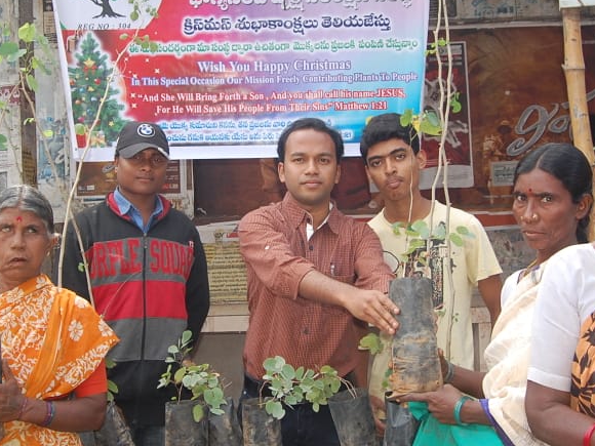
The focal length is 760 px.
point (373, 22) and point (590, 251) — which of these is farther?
point (373, 22)

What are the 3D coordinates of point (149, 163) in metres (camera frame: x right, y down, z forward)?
(-0.59, -0.24, 3.00)

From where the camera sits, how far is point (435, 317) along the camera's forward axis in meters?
2.24

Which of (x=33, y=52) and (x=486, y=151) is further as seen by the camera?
(x=486, y=151)

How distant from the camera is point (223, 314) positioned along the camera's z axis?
5.31m

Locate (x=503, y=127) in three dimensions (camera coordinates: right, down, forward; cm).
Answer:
(153, -72, 579)

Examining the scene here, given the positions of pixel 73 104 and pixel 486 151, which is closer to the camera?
pixel 73 104

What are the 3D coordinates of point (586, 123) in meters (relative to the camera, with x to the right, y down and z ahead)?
(1.34, -0.47, 3.63)

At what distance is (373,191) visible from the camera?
5679 millimetres

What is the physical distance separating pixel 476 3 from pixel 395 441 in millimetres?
4167

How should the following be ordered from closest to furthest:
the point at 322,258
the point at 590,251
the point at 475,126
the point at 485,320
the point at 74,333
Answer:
the point at 590,251 < the point at 74,333 < the point at 322,258 < the point at 485,320 < the point at 475,126

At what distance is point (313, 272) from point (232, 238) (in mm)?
2970

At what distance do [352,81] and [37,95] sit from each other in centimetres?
237

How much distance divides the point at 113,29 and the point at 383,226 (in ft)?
6.79

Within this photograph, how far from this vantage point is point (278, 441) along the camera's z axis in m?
2.48

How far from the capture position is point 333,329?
279 cm

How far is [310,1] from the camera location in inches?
170

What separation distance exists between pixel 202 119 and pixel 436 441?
2608mm

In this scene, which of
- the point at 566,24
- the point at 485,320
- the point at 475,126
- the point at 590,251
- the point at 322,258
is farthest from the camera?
the point at 475,126

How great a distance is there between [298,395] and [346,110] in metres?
2.23

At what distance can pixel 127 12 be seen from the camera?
13.8 ft

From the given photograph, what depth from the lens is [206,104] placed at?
171 inches

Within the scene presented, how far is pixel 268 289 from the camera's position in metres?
2.79
